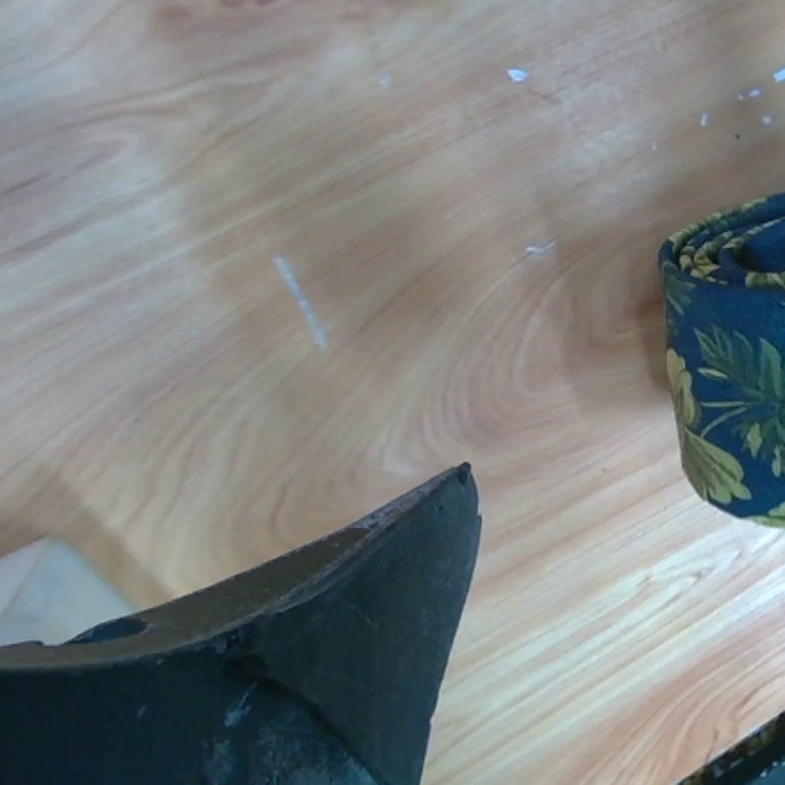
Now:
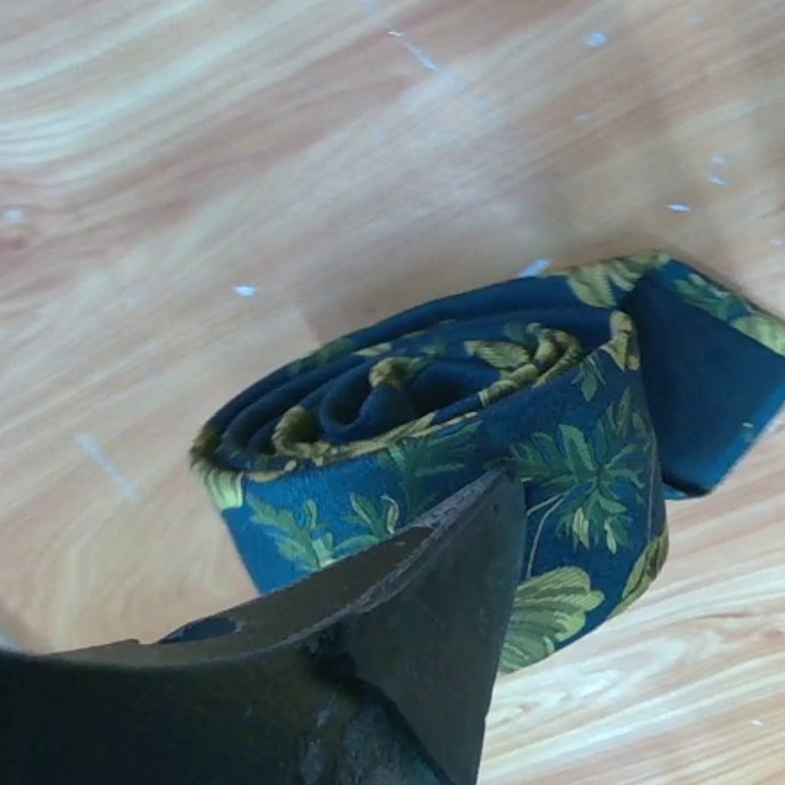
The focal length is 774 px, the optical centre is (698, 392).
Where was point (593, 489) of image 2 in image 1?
moved
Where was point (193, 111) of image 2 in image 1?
out of view
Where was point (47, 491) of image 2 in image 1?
[212, 341]
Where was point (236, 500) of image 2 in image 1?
moved
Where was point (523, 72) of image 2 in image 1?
out of view
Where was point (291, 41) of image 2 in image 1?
out of view
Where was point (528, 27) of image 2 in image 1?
out of view
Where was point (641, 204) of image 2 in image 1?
out of view
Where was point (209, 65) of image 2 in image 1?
out of view
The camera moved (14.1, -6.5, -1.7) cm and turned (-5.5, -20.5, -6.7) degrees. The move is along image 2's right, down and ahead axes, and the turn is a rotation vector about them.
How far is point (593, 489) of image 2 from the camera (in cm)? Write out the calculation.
Same point in image 1: it moved, so can't triangulate
Depth: about 15.4 cm
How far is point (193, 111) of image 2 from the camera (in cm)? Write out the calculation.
Same point in image 1: out of view, so can't triangulate
Depth: about 16.7 cm
